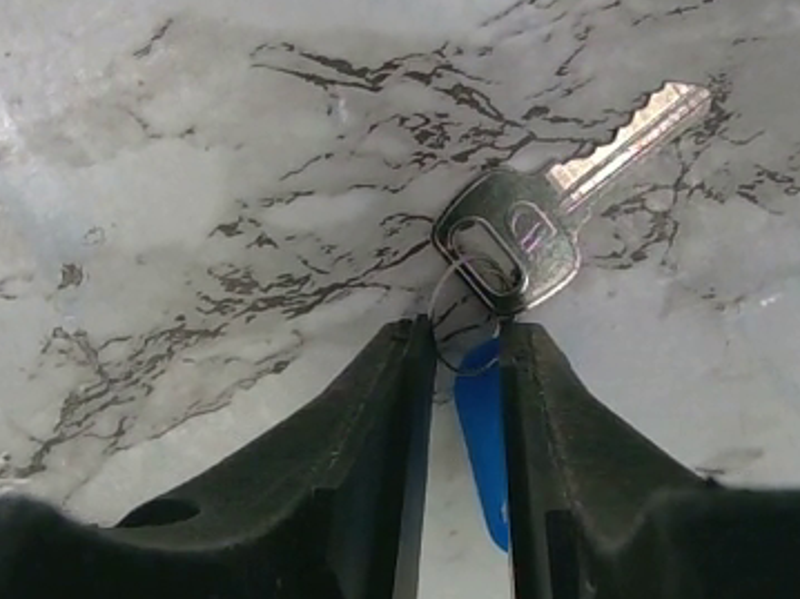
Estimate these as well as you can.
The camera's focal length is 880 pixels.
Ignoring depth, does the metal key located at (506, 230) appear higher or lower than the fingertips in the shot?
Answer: higher
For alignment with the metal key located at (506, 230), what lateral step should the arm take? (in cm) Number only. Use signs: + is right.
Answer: 0.8
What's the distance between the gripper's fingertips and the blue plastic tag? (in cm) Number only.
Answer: 1.1
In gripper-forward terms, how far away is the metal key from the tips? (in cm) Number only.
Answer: 1.7
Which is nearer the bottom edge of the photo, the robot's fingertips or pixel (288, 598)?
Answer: pixel (288, 598)
